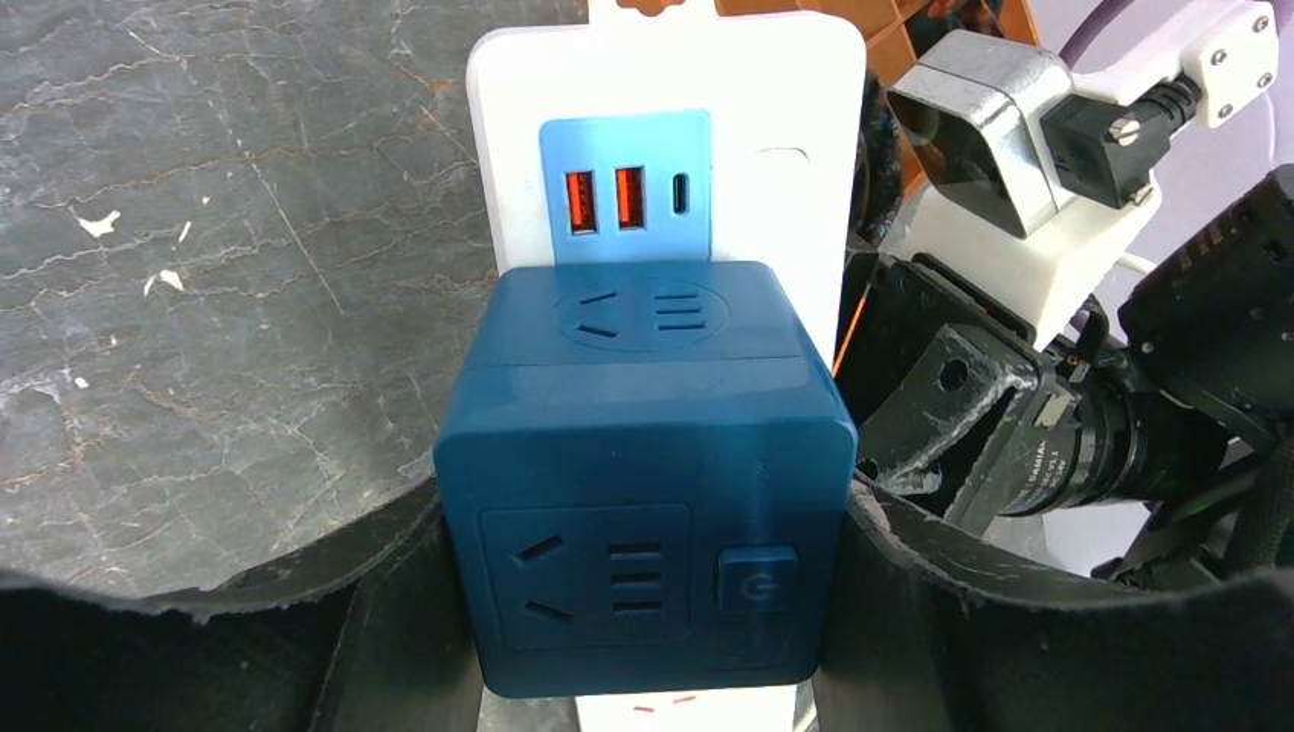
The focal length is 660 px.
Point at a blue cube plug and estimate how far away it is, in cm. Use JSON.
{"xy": [649, 441], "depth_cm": 8.9}
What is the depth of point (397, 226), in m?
0.268
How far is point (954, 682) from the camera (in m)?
0.067
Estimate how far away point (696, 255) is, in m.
0.137
